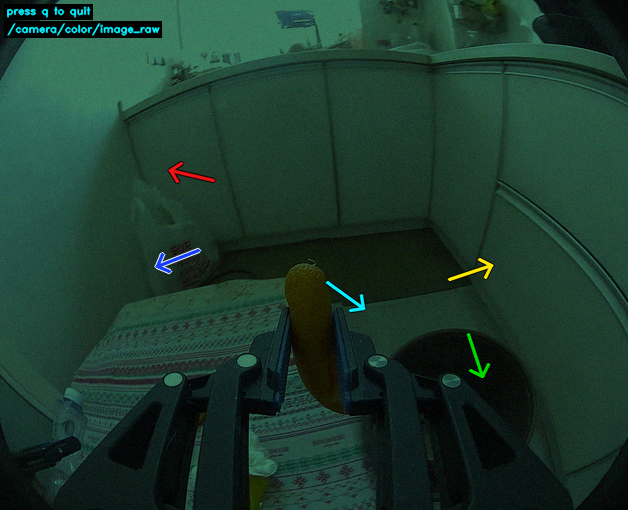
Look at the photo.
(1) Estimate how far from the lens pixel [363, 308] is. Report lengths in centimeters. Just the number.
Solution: 76.0
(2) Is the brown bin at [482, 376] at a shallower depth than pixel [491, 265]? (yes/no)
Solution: Yes.
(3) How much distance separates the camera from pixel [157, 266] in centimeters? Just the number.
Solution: 79.7
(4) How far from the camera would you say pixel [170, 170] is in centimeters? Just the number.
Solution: 81.1
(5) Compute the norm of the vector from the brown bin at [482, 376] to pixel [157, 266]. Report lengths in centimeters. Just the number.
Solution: 104.1
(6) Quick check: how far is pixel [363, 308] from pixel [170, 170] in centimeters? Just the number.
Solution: 90.6
